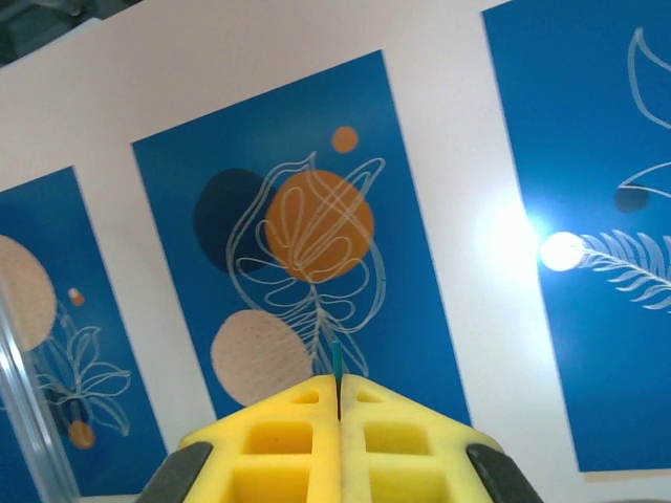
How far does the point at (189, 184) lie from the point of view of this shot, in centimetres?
around 63.7 centimetres
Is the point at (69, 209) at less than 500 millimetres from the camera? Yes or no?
no
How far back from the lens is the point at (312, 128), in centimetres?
around 57.0 centimetres
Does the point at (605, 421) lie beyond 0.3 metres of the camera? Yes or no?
yes
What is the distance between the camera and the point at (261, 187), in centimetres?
around 60.6 centimetres
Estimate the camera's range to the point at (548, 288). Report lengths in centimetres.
around 52.4 centimetres
